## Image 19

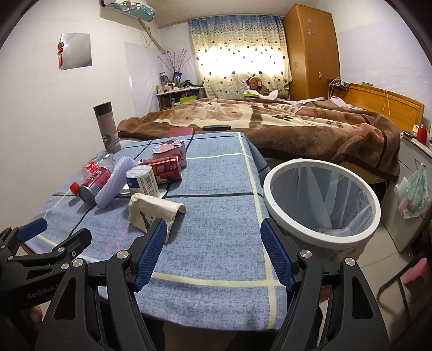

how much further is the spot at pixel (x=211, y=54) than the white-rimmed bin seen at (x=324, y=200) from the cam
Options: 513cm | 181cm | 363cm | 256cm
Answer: 181cm
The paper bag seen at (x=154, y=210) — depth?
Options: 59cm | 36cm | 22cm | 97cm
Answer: 22cm
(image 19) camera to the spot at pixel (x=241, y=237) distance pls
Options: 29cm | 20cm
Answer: 20cm
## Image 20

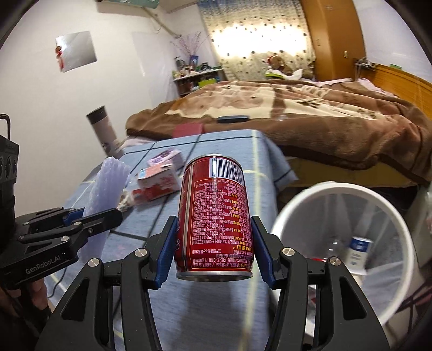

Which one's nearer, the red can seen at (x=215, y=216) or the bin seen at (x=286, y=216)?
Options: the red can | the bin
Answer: the red can
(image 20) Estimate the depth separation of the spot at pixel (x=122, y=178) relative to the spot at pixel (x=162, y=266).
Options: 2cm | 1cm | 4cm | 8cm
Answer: 8cm
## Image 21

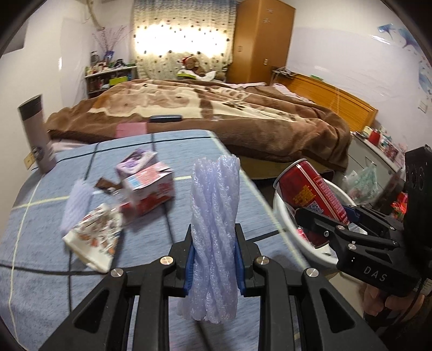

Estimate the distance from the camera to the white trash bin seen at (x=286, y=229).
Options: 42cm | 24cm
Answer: 24cm
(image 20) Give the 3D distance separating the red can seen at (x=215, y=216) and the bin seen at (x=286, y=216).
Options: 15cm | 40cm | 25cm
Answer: 15cm
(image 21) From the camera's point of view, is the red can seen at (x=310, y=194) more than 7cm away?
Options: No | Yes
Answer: Yes
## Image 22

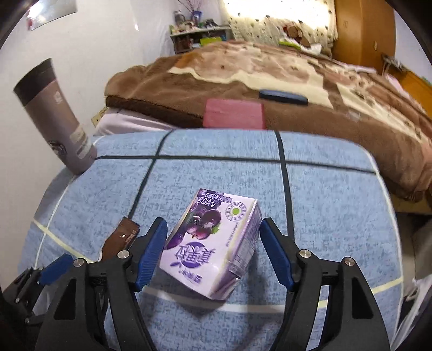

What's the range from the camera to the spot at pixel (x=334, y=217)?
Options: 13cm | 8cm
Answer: 13cm
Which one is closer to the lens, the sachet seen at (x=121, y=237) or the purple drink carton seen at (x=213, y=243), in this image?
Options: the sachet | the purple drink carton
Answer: the purple drink carton
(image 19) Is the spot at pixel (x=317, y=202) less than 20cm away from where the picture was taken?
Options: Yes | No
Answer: No
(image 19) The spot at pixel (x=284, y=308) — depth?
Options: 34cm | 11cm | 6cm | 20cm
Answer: 11cm
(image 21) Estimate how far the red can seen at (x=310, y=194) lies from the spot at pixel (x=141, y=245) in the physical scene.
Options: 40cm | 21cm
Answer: 21cm
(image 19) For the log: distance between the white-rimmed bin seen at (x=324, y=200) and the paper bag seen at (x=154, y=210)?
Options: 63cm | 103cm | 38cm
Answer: 38cm
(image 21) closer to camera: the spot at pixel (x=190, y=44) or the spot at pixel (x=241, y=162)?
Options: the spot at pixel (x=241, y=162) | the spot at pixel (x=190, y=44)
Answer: the spot at pixel (x=241, y=162)
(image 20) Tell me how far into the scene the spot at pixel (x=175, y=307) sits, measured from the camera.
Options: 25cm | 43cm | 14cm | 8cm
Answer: 14cm
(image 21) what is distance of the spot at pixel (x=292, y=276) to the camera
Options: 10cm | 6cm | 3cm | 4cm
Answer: 6cm
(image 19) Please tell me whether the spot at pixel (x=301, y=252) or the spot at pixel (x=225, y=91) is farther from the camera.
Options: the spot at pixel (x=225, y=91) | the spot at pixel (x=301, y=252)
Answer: the spot at pixel (x=225, y=91)
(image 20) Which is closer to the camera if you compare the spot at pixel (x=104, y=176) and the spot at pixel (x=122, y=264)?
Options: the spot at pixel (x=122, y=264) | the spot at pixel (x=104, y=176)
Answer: the spot at pixel (x=122, y=264)
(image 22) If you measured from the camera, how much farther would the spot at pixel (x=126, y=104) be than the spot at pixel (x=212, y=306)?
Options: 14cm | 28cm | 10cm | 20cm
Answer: 28cm
